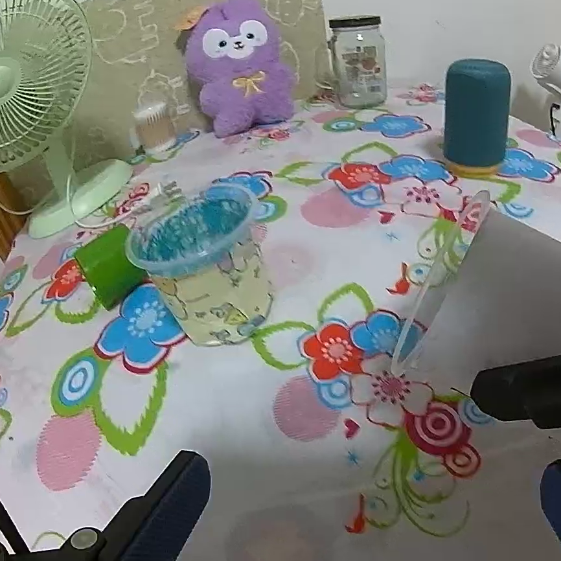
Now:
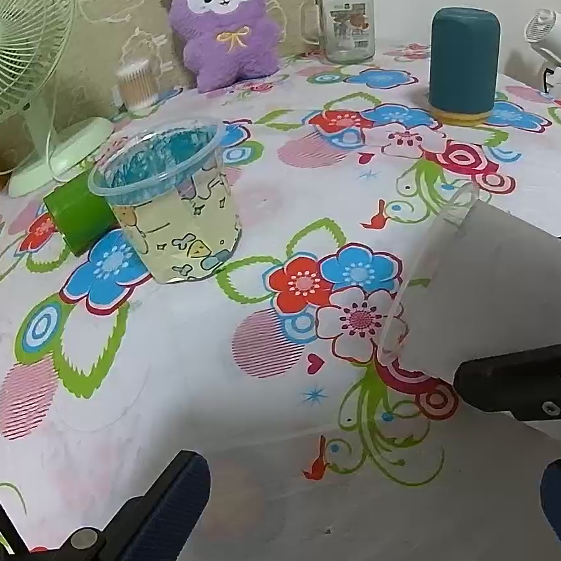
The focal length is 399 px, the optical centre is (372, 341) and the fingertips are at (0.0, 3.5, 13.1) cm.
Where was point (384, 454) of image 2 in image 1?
[416, 509]
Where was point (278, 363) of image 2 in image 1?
[317, 427]
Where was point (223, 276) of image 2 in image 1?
[258, 340]
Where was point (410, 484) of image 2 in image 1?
[440, 535]
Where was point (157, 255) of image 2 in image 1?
[195, 322]
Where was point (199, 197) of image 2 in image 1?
[236, 270]
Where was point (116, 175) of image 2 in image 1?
[151, 241]
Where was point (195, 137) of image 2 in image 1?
[226, 205]
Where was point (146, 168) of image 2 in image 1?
[178, 232]
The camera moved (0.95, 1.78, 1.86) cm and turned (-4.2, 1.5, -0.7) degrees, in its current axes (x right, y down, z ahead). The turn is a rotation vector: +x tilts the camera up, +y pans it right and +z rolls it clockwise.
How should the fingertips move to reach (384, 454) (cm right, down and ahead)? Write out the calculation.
Same point in image 1: (416, 509)
Lens distortion: too large to triangulate
Depth by eye ≈ 14.5 cm
Right of the camera = (x - centre x) × depth / focal length = (384 - 372) × 14.5 / 399 = 0.4 cm
Down from the camera = (y - centre y) × depth / focal length = (454 - 341) × 14.5 / 399 = 4.1 cm
From the fingertips = (right, down, depth) - fingertips = (0.4, 4.1, 14.5) - (0.0, 3.5, 13.1) = (0.4, 0.6, 1.4) cm
Is that point where the fingertips would close? maybe
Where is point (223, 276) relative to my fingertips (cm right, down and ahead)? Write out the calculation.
Same point in image 1: (258, 340)
Lens distortion: too large to triangulate
Depth by eye ≈ 20.7 cm
Right of the camera ≈ -8.2 cm
Down from the camera ≈ -3.6 cm
From the fingertips = (right, down, depth) - fingertips = (-8.2, -3.6, 20.7) - (0.0, 3.5, 13.1) = (-8.2, -7.1, 7.6) cm
Is that point where the fingertips would close? no
